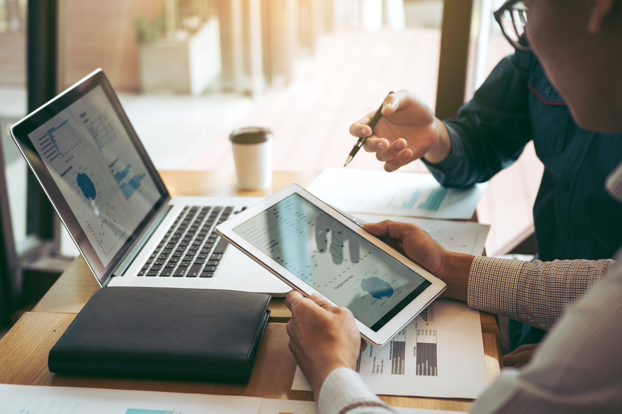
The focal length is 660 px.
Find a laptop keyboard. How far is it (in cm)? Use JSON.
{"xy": [190, 244], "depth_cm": 83.1}
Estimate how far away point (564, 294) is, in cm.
69.8
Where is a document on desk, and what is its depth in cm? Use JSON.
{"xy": [426, 357], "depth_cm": 64.8}
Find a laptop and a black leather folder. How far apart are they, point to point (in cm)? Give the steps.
Laptop: at (130, 200), depth ≈ 84.6 cm
Black leather folder: at (163, 334), depth ≈ 63.5 cm
Difference in the image plane ≈ 15.8 cm
Depth difference = 84.6 - 63.5 = 21.1 cm
Distance = sqrt(difference in the image plane^2 + depth difference^2) = sqrt(15.8^2 + 21.1^2) = 26.4 cm
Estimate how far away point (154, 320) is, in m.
0.653
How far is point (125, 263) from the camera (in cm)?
78.4
